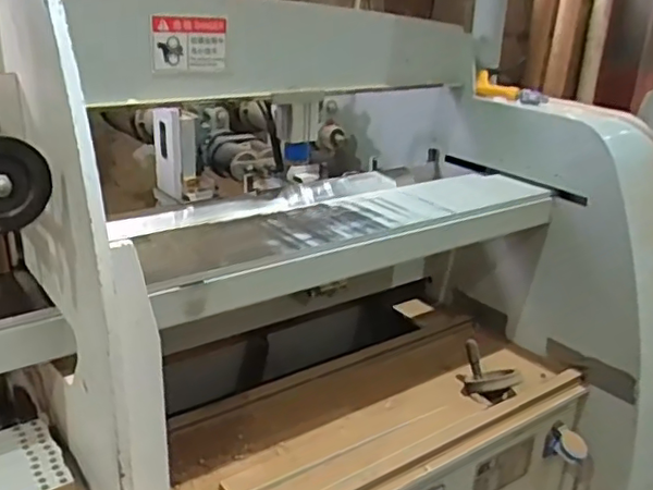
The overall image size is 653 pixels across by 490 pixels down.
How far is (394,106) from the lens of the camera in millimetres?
1436

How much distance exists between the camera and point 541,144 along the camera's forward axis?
4.006ft

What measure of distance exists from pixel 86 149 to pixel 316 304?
75.2 cm

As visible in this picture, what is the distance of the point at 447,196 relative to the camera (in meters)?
1.208

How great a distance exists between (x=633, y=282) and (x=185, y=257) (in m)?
0.749

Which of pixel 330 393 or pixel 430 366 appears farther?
pixel 430 366

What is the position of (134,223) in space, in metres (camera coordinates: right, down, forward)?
(-0.291, -0.032, 1.004)

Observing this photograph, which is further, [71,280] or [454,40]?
[454,40]

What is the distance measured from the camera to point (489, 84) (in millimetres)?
1267

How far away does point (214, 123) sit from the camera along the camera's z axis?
1326 mm

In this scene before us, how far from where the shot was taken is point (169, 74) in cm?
93.9

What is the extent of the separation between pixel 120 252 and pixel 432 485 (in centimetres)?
61.6

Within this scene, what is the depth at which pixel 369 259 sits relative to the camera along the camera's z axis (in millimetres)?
1222

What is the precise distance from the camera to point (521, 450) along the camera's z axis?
1.104 metres

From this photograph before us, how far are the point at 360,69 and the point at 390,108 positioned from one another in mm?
344

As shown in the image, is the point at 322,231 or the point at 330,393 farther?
the point at 330,393

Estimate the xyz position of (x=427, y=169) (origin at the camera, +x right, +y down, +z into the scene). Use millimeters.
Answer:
(209, -157, 1376)

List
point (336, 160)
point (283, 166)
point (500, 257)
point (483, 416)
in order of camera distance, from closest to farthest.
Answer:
point (483, 416) → point (283, 166) → point (500, 257) → point (336, 160)

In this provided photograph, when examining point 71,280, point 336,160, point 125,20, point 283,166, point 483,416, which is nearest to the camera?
point 71,280

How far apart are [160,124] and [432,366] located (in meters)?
0.702

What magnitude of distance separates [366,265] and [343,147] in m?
0.393

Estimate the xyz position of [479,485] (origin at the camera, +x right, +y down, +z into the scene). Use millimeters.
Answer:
(249, 390, 1073)

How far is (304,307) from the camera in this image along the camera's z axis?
1.223m
